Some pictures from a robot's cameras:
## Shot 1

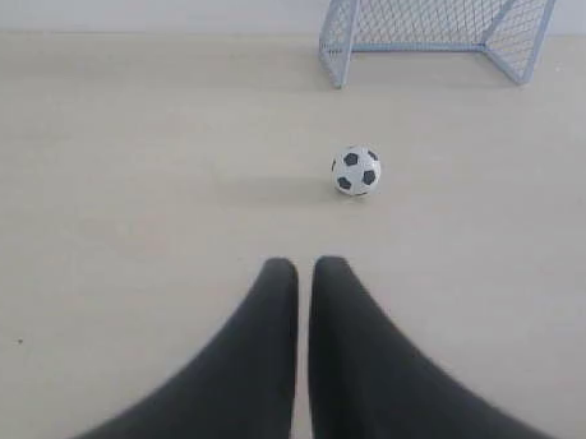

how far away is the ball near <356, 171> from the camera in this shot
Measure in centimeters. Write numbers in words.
Forty-three centimetres.
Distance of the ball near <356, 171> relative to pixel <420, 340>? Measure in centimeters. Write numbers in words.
Thirteen centimetres.
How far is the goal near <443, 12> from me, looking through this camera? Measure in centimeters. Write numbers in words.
Sixty-six centimetres.
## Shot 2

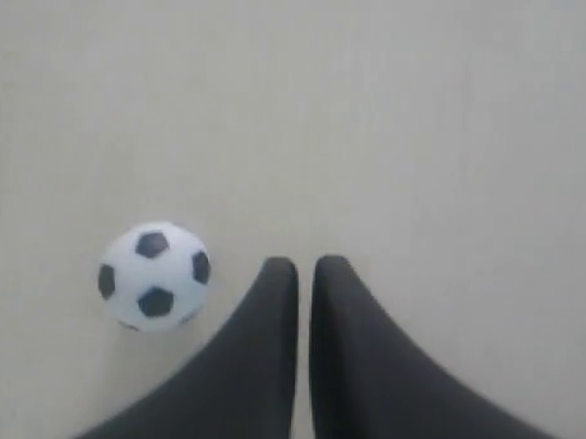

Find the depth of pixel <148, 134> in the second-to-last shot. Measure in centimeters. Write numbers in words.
Fifty centimetres.
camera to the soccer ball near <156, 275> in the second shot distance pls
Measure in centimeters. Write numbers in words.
Nineteen centimetres.
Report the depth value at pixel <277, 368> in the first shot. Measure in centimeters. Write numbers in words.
Eight centimetres.
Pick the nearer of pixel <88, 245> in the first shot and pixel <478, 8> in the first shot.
Pixel <88, 245> in the first shot.
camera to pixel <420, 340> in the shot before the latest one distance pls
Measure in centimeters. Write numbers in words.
Thirty-five centimetres.
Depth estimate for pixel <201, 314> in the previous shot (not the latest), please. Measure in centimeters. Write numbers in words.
Thirty-six centimetres.
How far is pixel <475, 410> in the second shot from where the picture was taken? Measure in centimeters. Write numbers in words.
Seven centimetres.
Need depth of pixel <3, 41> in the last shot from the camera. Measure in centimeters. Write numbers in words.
Twenty-four centimetres.
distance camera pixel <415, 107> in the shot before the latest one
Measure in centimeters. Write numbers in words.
Fifty-seven centimetres.
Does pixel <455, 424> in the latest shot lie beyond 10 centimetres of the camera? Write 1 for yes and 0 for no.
0
